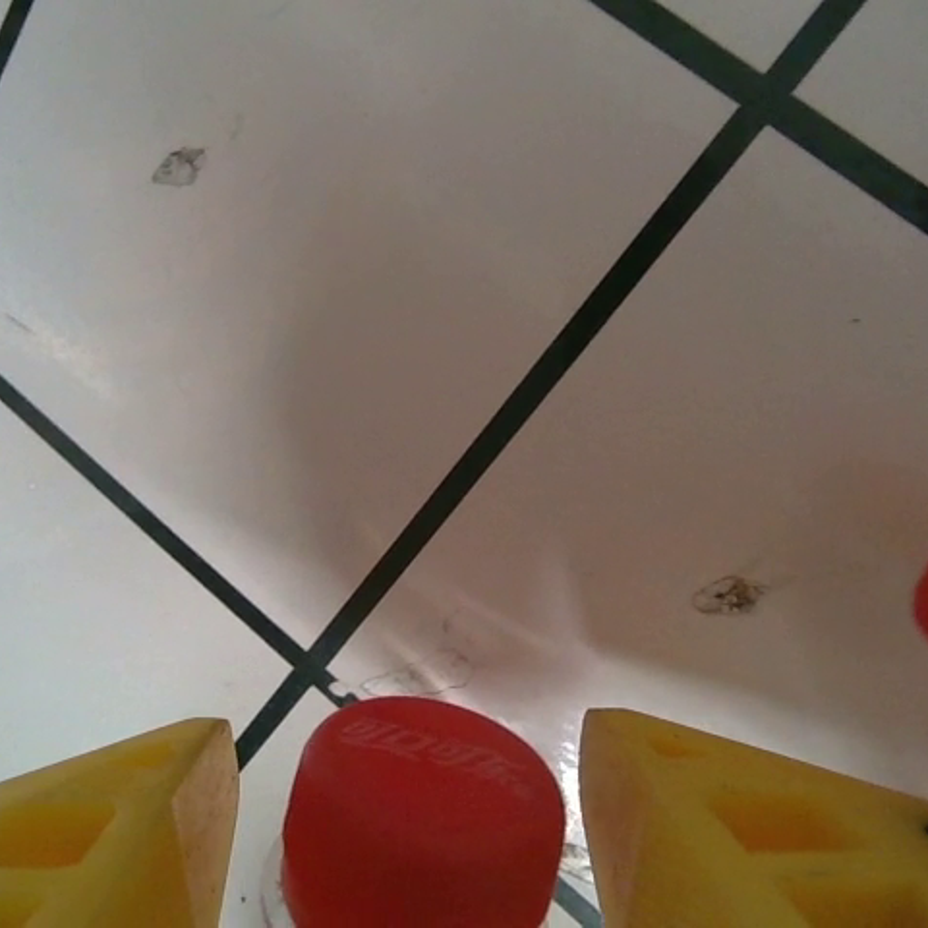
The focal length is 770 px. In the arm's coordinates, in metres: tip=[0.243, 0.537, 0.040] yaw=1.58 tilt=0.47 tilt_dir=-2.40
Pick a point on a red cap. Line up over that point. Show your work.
Red cap: pixel (424, 820)
Going straight down, the gripper lands at: (404, 754)
Error right in the picture ≈ 0.004 m
Error up in the picture ≈ -0.003 m
Picture right, in the arm's axes = (cos(yaw), sin(yaw)) = (cos(1.58), sin(1.58)) = (-0.009, 1.000)
Picture up, in the arm's axes = (-sin(yaw), cos(yaw)) = (-1.000, -0.009)
Move = error right × picture right + error up × picture up = 0.004 × (-0.009, 1.000) + (-0.003) × (-1.000, -0.009) = (0.003, 0.004) m
Goal = tip + move = (0.243, 0.537) + (0.003, 0.004) = (0.246, 0.541) m
Distance to move = √(0.003² + 0.004²) = 0.005 m
Lined up already (within 0.02 m)? 0.005 < 0.02, so yes
